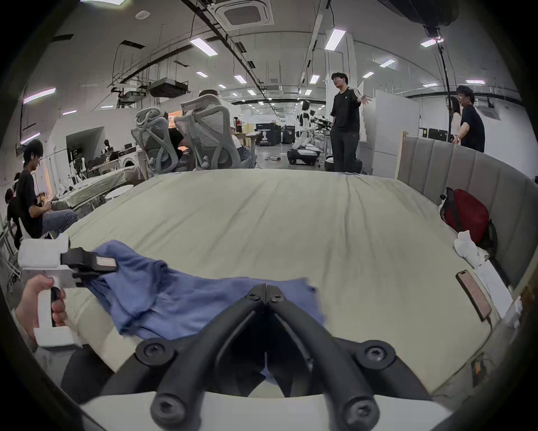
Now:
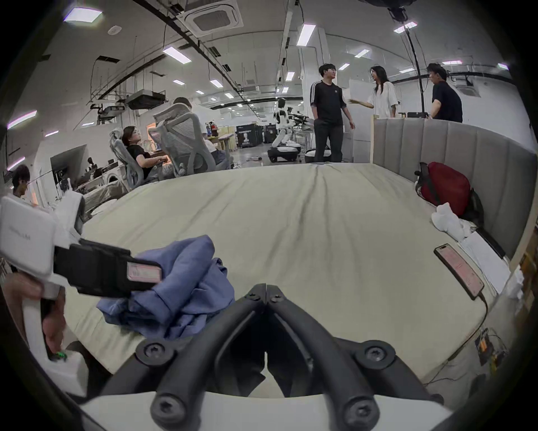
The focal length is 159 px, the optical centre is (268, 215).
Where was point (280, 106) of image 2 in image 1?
[304, 108]
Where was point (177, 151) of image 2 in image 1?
[201, 143]
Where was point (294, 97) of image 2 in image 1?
[316, 100]
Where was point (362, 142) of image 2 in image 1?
[383, 154]
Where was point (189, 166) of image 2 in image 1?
[214, 160]
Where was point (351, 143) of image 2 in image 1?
[372, 154]
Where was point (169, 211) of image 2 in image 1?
[199, 207]
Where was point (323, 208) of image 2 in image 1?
[362, 223]
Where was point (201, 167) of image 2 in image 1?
[225, 162]
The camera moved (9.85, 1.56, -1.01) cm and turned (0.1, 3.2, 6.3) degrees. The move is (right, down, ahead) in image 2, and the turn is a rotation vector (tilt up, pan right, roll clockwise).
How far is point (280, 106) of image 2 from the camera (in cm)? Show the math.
Match in image 1: (304, 108)
Lens distortion: too large to triangulate
Depth by eye ≈ 313.1 cm
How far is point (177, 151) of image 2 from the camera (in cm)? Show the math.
Match in image 1: (201, 143)
Lens distortion: too large to triangulate
Depth by eye ≈ 110.1 cm
